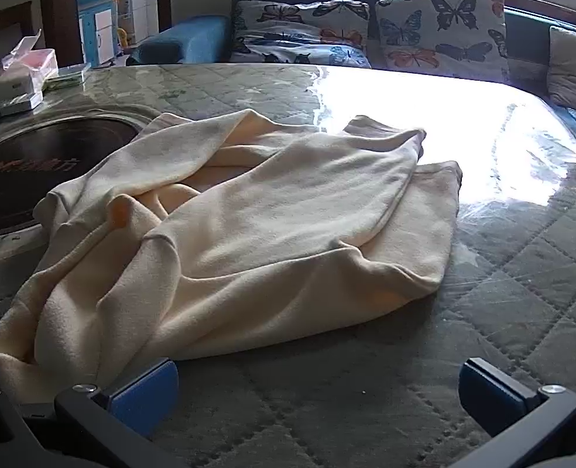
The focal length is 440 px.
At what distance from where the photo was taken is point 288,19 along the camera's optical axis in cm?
181.1

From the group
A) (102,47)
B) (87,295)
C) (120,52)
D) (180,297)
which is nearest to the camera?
(87,295)

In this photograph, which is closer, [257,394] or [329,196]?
[257,394]

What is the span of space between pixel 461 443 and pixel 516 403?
9.3 cm

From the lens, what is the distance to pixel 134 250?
0.667 ft

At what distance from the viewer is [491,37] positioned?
1.719 meters

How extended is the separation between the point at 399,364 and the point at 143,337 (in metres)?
0.120

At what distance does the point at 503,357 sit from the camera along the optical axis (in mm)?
199

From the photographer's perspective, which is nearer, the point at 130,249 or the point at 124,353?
the point at 124,353

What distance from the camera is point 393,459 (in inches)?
6.23

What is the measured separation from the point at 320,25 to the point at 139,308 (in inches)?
74.98

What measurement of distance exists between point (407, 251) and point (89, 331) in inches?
7.27

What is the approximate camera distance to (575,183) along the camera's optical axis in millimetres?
358

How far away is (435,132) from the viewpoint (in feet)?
1.417

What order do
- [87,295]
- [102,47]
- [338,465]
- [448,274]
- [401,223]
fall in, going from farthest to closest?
[102,47]
[401,223]
[448,274]
[87,295]
[338,465]

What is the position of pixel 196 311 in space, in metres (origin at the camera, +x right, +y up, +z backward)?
(-0.043, -0.036, -0.201)

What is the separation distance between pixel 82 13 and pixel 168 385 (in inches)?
135.14

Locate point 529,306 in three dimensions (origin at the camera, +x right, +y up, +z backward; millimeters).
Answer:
(142, -42, -228)

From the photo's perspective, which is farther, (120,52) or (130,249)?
(120,52)

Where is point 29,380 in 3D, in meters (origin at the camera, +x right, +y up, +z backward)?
(-0.111, -0.060, -0.155)

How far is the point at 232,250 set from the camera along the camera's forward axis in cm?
24.1

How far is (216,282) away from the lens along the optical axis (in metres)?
0.219

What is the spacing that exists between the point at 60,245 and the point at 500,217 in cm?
29.5
